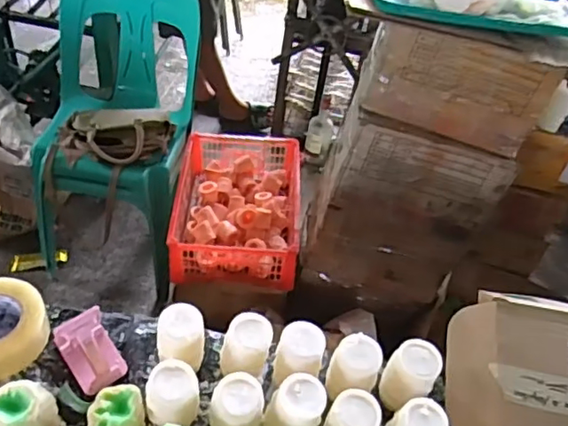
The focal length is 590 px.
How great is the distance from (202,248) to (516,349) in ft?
2.583

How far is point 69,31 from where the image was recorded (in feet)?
5.027

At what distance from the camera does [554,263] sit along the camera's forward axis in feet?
6.589

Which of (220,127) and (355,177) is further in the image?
(220,127)

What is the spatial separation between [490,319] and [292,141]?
0.900 meters

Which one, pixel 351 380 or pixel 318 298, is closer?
pixel 351 380

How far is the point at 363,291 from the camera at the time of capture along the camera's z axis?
155.7 centimetres

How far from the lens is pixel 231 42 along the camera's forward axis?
8.497 feet

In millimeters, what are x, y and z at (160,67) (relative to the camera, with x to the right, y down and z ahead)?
(-499, -589, 2362)

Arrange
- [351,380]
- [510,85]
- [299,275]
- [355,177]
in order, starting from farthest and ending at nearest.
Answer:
[299,275]
[355,177]
[510,85]
[351,380]

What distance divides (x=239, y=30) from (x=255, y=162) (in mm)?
1226

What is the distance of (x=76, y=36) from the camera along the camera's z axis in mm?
1539

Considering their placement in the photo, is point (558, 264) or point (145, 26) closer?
point (145, 26)

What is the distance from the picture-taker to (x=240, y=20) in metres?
2.729

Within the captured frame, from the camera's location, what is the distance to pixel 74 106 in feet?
5.181

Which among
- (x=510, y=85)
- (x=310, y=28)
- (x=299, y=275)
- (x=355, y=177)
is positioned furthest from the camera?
(x=310, y=28)

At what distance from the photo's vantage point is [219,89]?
7.011 ft

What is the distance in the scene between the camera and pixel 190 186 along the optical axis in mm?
1615

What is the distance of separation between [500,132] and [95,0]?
1.042 m

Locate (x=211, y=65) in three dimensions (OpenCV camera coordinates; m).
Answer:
(-0.256, -0.522, 2.076)

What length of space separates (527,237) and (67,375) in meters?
1.195

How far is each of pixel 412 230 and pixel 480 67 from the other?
1.307 ft

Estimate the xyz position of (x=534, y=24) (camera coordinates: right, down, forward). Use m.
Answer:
(0.449, -0.338, 1.077)
